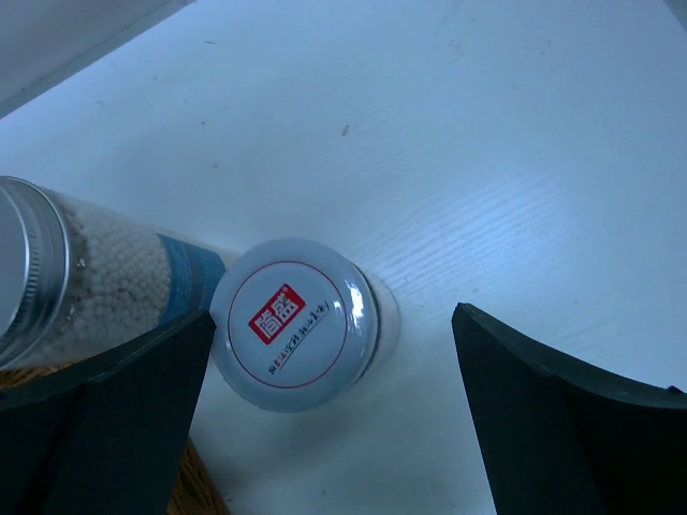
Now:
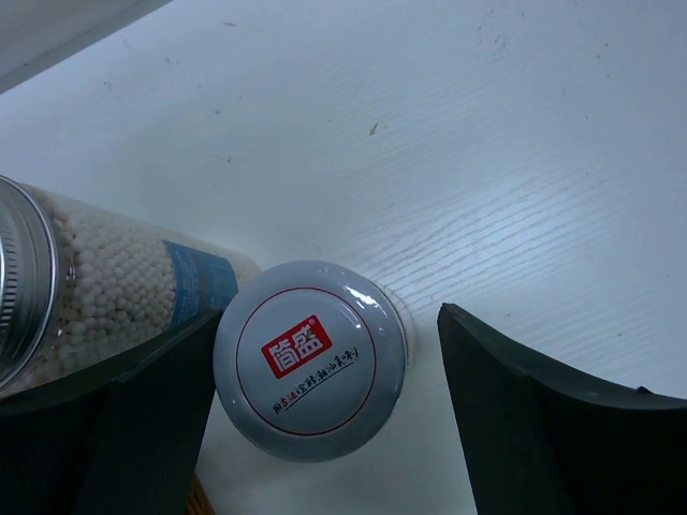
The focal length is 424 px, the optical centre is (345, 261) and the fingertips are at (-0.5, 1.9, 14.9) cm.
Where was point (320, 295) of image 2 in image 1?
[295, 266]
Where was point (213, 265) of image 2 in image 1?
[204, 257]
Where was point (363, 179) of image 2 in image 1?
[338, 176]
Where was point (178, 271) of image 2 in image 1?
[172, 260]
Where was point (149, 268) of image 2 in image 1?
[147, 256]
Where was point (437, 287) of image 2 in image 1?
[410, 269]
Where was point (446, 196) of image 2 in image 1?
[413, 188]
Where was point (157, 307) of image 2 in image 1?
[155, 290]
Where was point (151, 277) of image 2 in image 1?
[149, 263]
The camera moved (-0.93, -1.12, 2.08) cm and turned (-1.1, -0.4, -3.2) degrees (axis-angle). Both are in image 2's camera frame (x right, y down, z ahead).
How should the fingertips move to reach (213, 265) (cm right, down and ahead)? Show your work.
Match in image 1: (204, 257)
Lens distortion: small
Corrected for the turn = (204, 257) rotated by (1.1, 0.4, 3.2) degrees = (208, 241)
Disparity in y = 241 − 265 = -24 px
Pixels from centre = 241 − 261 = -20 px
Depth = (focal length × move down − pixels from centre × move ahead) ÷ disparity = (424 × (-1.12) − (-20) × 2.08) ÷ (-24) = (-474.88 − (-41.6)) ÷ (-24) = -433.28 ÷ (-24) = 18.1 cm
Right of the camera = (x − centre x) × depth ÷ focal length = (213 − 345) × 18.1 ÷ 424 = -5.6 cm
Down from the camera = (y − centre y) × depth ÷ focal length = (265 − 261) × 18.1 ÷ 424 = 0.2 cm
Offset = (right, down, depth) − fingertips = (-5.6, 0.2, 18.1) − (-0.5, 1.9, 14.9) = (-5.1, -1.7, 3.2) cm
Would the fingertips close on that exact spot? no
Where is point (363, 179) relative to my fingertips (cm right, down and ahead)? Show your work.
Match in image 1: (338, 176)
Lens distortion: small
Corrected for the turn = (338, 176) rotated by (1.1, 0.4, 3.2) degrees = (346, 167)
Disparity in x = 346 − 363 = -17 px
Pixels from centre = 346 − 345 = 1 px
Depth = (focal length × move right − pixels from centre × move ahead) ÷ disparity = (424 × (-0.93) − 1 × 2.08) ÷ (-17) = (-394.32 − 2.08) ÷ (-17) = -396.4 ÷ (-17) = 23.3 cm
Right of the camera = (x − centre x) × depth ÷ focal length = (363 − 345) × 23.3 ÷ 424 = 1.0 cm
Down from the camera = (y − centre y) × depth ÷ focal length = (179 − 261) × 23.3 ÷ 424 = -4.5 cm
Offset = (right, down, depth) − fingertips = (1.0, -4.5, 23.3) − (-0.5, 1.9, 14.9) = (1.5, -6.4, 8.4) cm
Would the fingertips close on that exact spot? no
